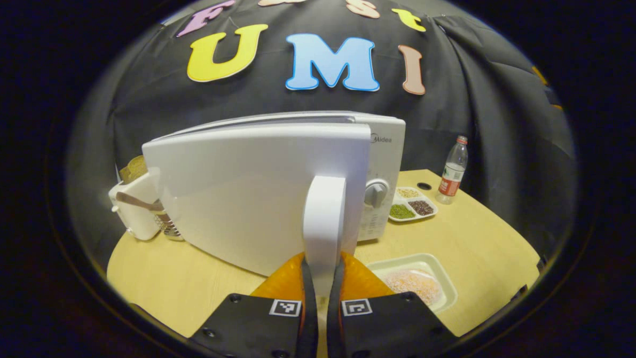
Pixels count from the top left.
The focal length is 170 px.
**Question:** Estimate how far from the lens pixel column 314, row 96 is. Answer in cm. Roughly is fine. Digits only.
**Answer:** 57

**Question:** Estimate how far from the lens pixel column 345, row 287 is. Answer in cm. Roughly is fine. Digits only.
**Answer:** 8

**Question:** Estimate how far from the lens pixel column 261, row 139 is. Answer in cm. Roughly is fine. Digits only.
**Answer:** 11

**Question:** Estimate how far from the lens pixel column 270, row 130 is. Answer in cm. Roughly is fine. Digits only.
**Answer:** 11

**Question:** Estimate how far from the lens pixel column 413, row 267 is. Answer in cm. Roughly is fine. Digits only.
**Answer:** 24

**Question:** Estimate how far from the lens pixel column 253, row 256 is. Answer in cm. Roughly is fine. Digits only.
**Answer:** 18

